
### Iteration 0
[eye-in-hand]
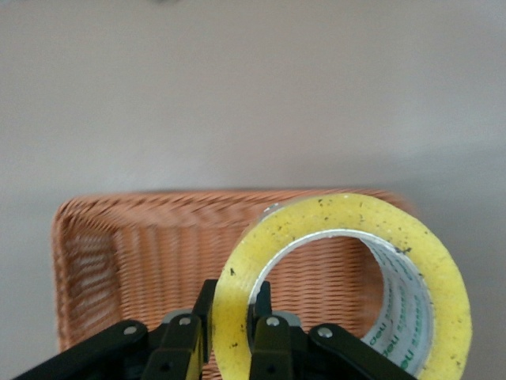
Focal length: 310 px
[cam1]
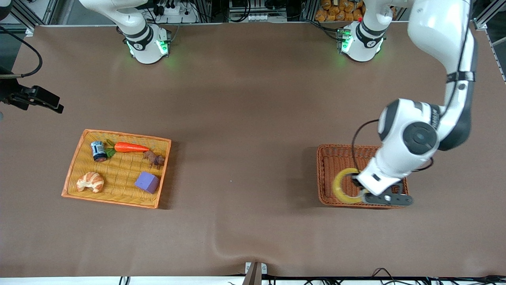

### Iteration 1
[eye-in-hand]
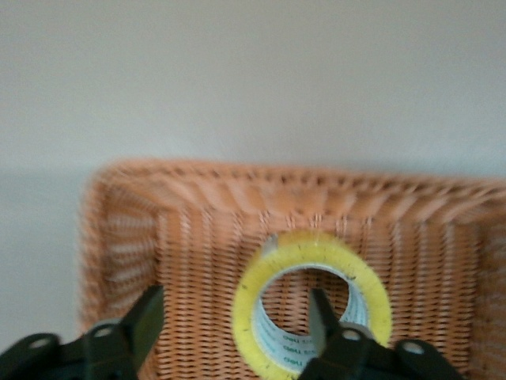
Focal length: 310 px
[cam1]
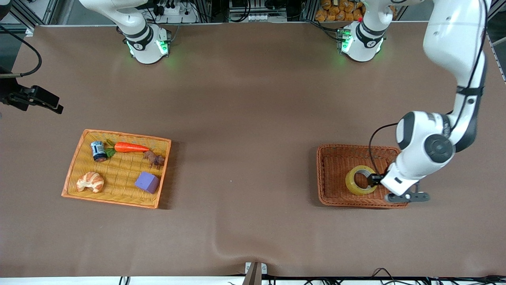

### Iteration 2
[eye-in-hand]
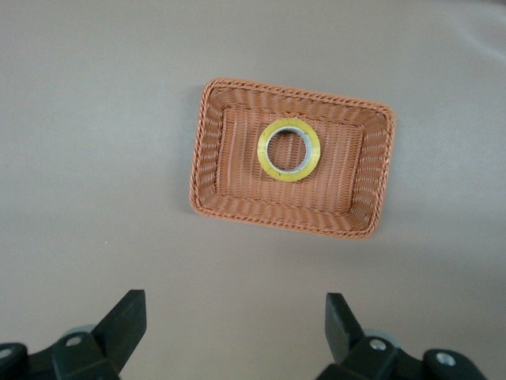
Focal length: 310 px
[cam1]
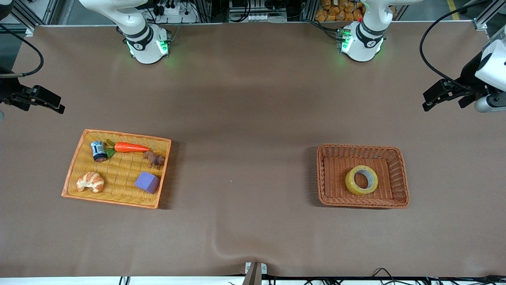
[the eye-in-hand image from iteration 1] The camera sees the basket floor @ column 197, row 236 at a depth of 27.3 cm.
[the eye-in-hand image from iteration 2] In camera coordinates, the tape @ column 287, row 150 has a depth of 60.2 cm.
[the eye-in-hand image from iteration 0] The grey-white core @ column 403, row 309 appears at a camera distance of 16.0 cm.
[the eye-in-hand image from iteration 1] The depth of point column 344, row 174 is 20.5 cm.
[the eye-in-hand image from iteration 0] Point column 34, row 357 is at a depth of 37.0 cm.
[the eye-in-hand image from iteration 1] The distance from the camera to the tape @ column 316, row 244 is 20.6 cm.
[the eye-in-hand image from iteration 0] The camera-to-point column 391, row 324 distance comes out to 16.8 cm.
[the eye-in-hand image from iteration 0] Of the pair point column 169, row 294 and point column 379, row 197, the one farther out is point column 169, row 294.
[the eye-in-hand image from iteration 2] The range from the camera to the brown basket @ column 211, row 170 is 59.4 cm.
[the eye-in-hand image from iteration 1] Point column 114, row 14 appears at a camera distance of 27.1 cm.
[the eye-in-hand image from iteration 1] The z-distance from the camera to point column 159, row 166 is 21.1 cm.
